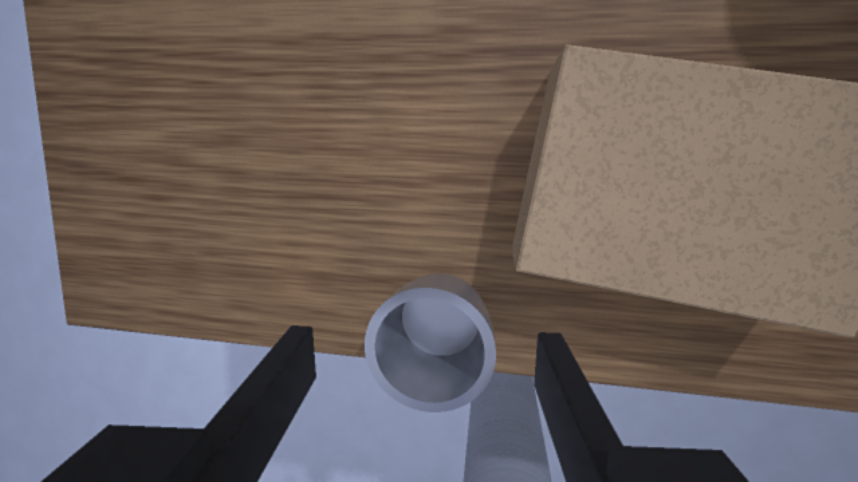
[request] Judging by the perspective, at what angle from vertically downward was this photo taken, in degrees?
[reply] ~14 deg
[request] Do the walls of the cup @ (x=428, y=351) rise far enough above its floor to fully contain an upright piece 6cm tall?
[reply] No
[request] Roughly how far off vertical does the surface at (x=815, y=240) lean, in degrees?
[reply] ~90 deg
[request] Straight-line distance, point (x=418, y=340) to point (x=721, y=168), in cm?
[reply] ~12cm
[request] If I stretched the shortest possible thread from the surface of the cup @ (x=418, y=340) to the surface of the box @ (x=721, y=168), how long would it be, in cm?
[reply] ~2cm
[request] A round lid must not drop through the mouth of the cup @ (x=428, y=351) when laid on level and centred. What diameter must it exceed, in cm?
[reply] ~4cm
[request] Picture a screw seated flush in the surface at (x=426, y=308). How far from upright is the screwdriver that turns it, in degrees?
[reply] ~0 deg
